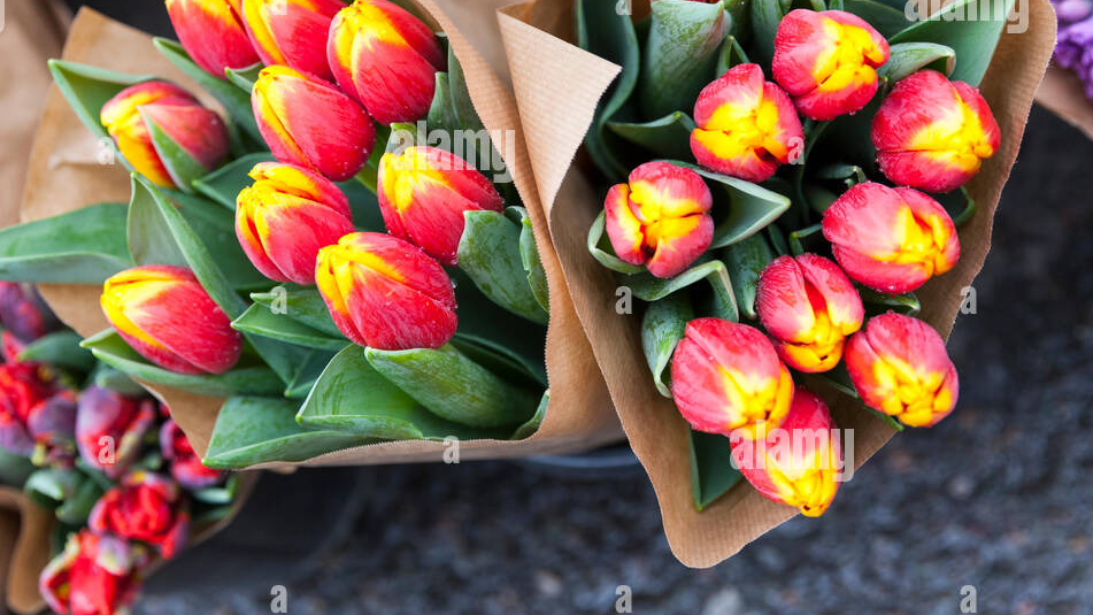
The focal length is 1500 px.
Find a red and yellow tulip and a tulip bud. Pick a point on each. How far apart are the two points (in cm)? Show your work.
Red and yellow tulip: pixel (386, 292), depth ≈ 53.2 cm
Tulip bud: pixel (170, 318), depth ≈ 58.0 cm
Gap across the image ≈ 8.6 cm
Depth gap = 58.0 - 53.2 = 4.8 cm
Straight-line distance = √(gap across the image² + depth gap²) = √(8.6² + 4.8²) = 9.8 cm
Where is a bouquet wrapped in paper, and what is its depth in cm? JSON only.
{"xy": [771, 122], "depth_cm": 52.4}
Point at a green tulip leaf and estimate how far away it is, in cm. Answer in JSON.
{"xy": [608, 43], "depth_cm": 60.9}
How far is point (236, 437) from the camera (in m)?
0.596
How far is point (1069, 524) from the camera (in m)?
0.890
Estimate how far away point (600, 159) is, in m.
0.597
